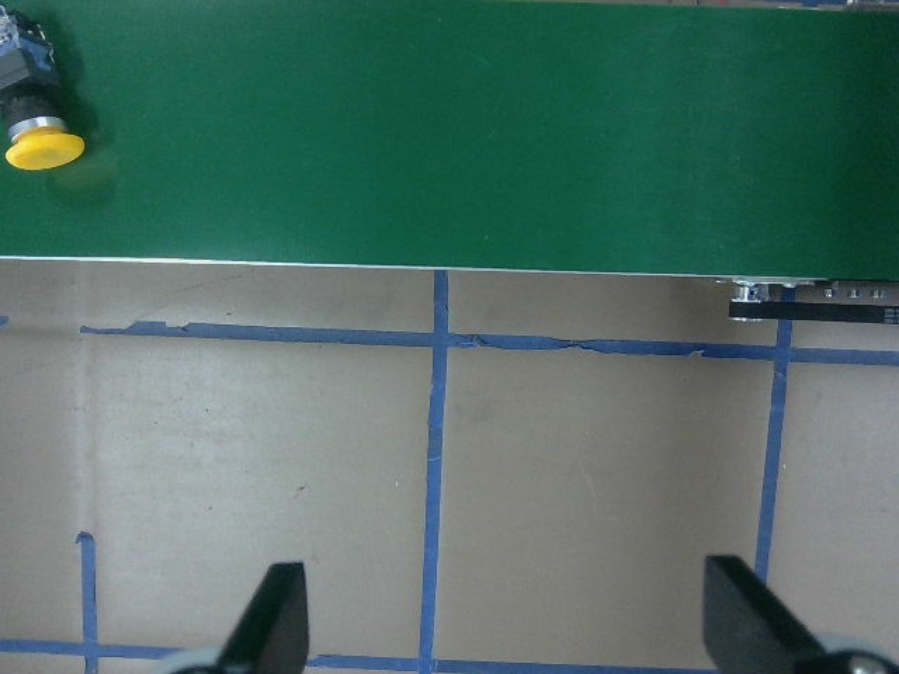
* **L/R offset to the yellow button:** Left by 233 mm
* **Aim at the yellow button image vertical direction:** Up
